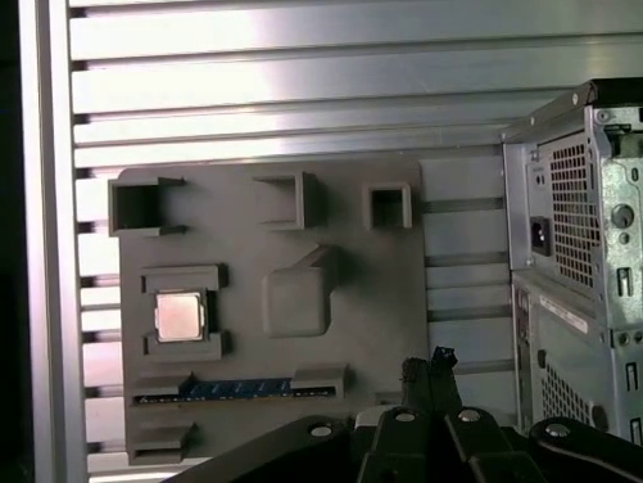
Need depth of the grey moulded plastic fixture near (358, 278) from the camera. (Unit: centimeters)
36.8
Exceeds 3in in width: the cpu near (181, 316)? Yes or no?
No
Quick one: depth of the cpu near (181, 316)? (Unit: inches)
13.8
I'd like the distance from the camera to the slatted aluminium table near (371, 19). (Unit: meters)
0.380
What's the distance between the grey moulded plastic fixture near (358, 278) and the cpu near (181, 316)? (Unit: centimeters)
12.5
